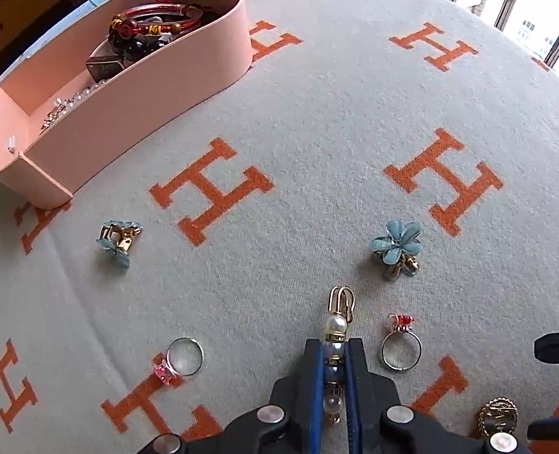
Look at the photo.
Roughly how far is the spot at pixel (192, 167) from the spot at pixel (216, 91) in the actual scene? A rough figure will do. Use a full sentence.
Between the spot at pixel (192, 167) and the spot at pixel (216, 91), the distance is 5 cm.
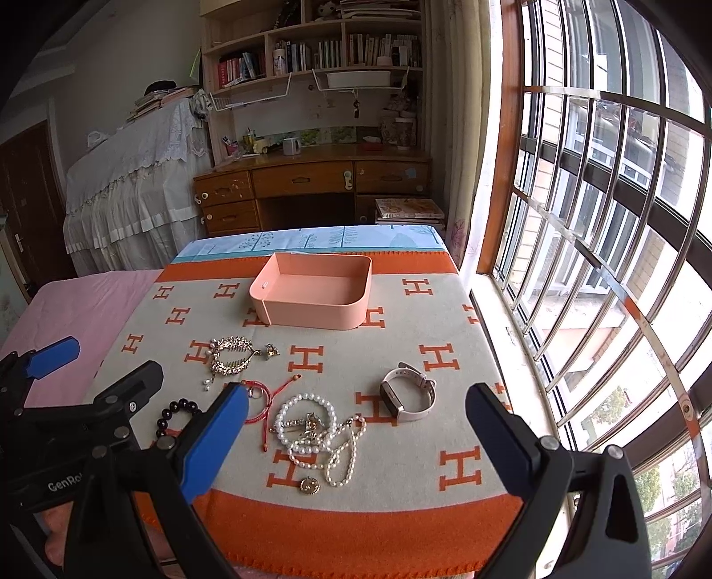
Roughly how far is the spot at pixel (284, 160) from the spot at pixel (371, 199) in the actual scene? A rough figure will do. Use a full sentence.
Between the spot at pixel (284, 160) and the spot at pixel (371, 199), the distance is 46 cm.
